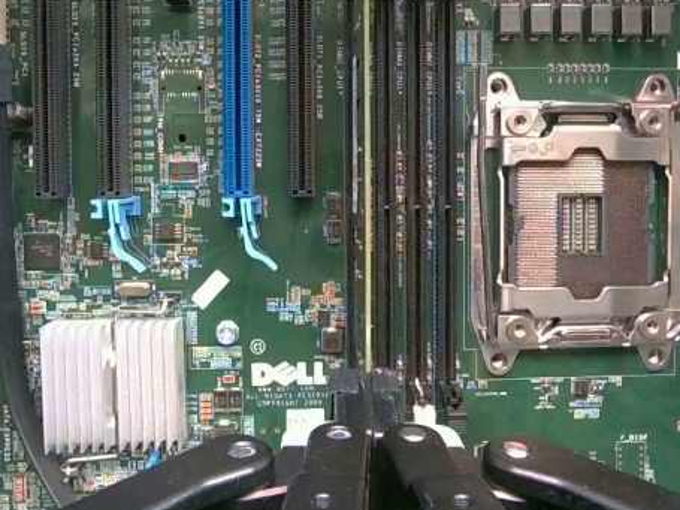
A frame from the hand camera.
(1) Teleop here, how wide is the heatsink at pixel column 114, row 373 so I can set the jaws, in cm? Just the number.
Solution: 4.4
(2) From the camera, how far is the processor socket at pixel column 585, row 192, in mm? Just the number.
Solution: 201
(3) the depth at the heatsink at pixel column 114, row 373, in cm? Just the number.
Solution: 19.0
